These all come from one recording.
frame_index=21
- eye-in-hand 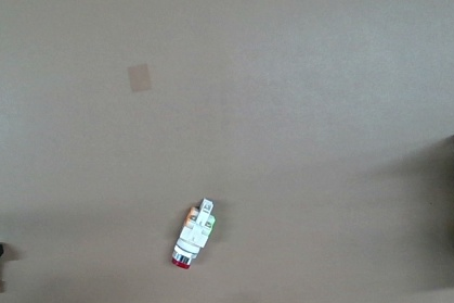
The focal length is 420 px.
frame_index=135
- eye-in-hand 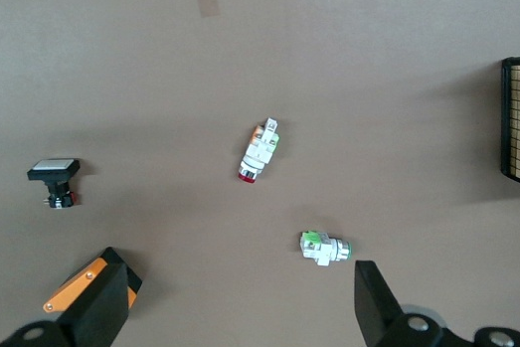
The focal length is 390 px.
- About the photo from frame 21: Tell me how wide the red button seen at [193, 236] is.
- It measures about 3.2 centimeters.
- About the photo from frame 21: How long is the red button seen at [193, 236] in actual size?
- Maybe 8.4 centimeters.
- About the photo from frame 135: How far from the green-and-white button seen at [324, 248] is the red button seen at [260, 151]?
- About 15.0 centimeters apart.
